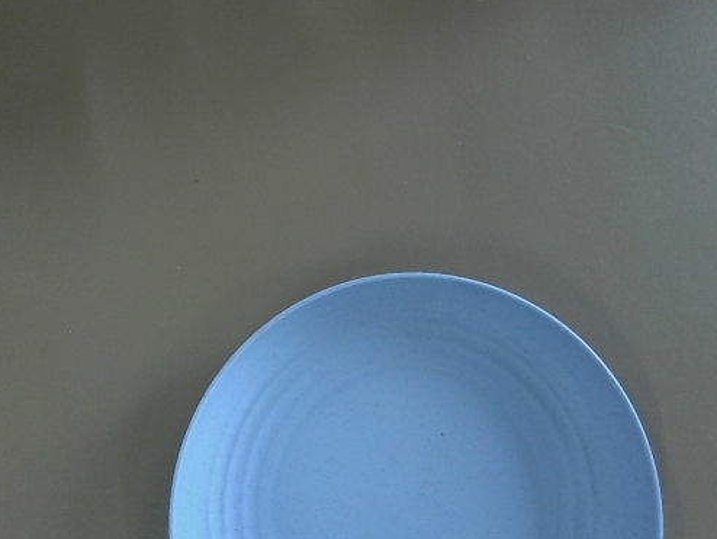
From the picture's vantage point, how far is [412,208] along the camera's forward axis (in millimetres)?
352

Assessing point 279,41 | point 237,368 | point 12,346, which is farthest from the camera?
point 279,41

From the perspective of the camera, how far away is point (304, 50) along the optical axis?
358mm

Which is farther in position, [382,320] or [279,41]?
[279,41]

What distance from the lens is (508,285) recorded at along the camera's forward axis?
1.148 ft

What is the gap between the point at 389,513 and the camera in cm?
32.9

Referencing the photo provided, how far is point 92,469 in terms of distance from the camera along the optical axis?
327 millimetres

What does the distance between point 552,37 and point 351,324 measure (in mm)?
188

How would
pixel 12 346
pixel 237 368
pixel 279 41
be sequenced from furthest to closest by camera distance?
pixel 279 41
pixel 12 346
pixel 237 368

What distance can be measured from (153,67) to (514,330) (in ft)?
0.75

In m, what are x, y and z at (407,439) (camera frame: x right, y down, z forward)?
(0.024, 0.084, 0.334)

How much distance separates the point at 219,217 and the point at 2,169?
0.12 meters

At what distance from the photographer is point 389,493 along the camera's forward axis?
0.33 meters

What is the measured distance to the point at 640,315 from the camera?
350mm

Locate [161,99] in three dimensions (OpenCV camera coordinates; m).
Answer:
(-0.103, -0.089, 0.351)

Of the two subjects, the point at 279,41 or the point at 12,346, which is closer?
the point at 12,346

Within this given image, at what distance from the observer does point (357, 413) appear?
33.5 centimetres

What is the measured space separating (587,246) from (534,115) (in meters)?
0.07

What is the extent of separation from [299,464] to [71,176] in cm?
18.7

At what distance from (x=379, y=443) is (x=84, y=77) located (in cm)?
24.3

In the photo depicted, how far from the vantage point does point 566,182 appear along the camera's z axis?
1.173ft

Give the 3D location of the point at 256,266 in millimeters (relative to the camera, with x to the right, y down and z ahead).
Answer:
(-53, -1, 344)
